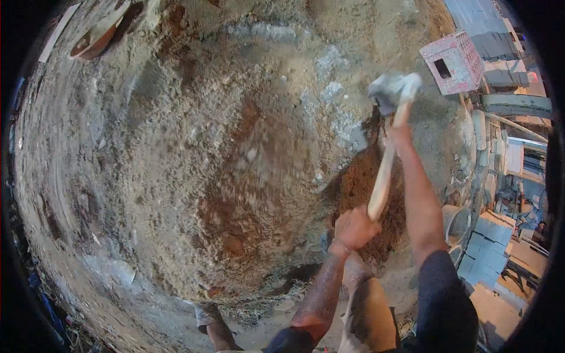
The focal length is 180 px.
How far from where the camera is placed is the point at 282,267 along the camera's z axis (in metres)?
0.585

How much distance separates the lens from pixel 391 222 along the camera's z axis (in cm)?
92.5

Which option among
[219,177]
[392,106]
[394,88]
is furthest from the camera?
[392,106]

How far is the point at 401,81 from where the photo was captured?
54.0 cm

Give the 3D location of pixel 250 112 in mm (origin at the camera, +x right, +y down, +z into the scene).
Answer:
(-115, -211, 590)

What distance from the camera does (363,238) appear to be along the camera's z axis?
318 millimetres

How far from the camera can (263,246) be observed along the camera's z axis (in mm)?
440

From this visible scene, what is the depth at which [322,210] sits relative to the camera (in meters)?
0.642

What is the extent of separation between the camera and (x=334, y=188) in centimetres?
66.3

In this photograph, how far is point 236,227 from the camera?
0.391 m

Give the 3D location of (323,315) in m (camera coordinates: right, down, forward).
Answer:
(0.076, 0.270, 0.264)

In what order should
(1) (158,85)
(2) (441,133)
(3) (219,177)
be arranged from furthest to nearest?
(2) (441,133)
(1) (158,85)
(3) (219,177)

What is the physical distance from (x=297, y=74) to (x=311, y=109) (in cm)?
17.6

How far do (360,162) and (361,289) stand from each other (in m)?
0.586

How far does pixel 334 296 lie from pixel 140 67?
924 millimetres

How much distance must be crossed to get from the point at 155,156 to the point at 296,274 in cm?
80.6

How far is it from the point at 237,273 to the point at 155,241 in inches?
11.04

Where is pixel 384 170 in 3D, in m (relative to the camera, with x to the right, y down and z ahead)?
(0.244, -0.010, 0.395)

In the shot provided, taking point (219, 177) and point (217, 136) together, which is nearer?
point (219, 177)

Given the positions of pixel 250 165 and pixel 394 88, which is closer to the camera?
pixel 250 165

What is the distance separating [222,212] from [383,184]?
374mm

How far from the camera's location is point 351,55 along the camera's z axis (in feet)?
2.066

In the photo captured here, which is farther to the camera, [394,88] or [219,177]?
[394,88]
